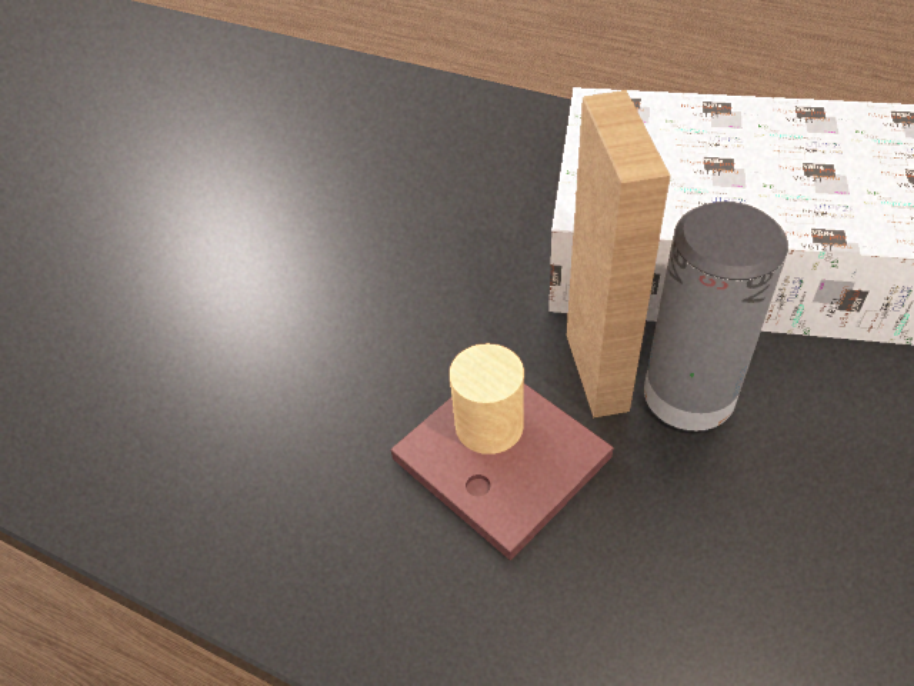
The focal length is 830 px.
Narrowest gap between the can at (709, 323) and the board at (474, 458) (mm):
37
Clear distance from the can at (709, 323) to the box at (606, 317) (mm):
11
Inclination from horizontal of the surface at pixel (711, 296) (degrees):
90
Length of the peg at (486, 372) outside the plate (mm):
50
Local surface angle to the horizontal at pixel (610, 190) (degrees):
90
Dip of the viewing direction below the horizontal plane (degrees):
50
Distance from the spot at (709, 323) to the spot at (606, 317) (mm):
50
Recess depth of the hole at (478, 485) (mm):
5
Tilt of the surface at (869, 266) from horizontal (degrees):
90
